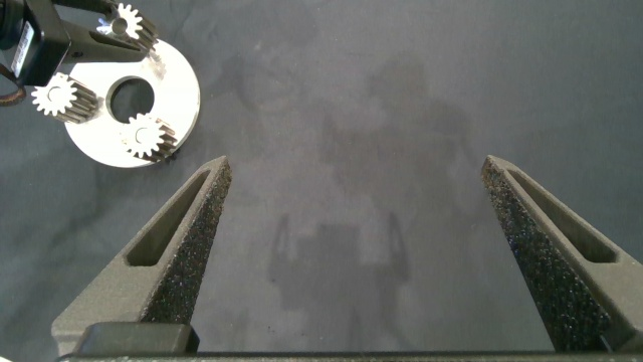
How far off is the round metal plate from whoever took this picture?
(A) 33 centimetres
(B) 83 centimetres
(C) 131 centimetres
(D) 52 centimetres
A
